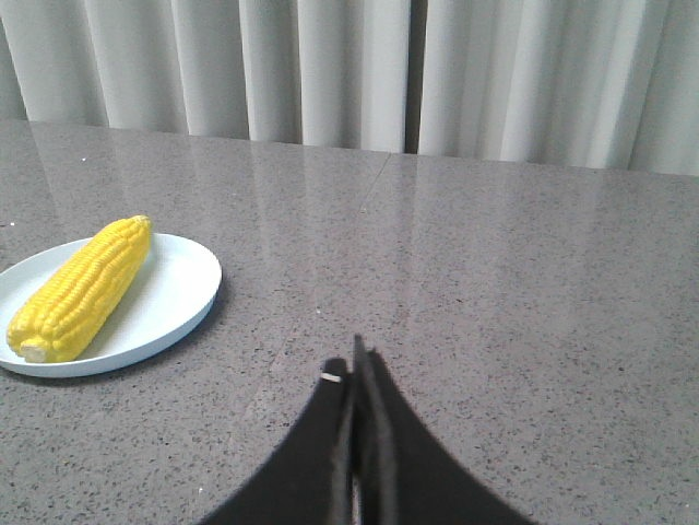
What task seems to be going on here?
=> It looks like a gripper is either about to pick up the corn or has just put it on the plate.
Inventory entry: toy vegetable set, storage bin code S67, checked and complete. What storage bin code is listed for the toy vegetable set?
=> The storage bin code is S67.
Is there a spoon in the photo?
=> No, there isn't.
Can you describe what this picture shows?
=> A yellow ear of corn rests on a white plate on a speckled grey surface, with the dark tips of a gripper in the foreground and a pale ridged backdrop behind.
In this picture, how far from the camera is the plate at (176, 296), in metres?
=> 0.450
